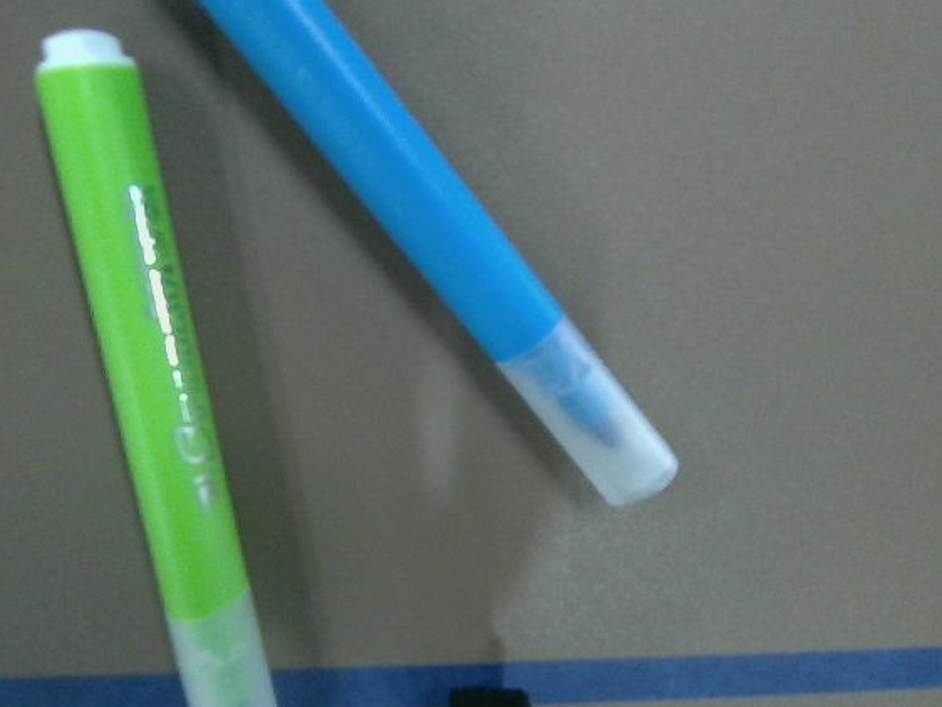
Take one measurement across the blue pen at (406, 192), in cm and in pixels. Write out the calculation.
Real size: about 1.5 cm
Edge pixels: (377, 217), (446, 161)
Apparent size = sqrt((446 - 377)^2 + (217 - 161)^2) = 89 px
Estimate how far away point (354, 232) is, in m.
0.14
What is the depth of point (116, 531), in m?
0.14
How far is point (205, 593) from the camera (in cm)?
13.3
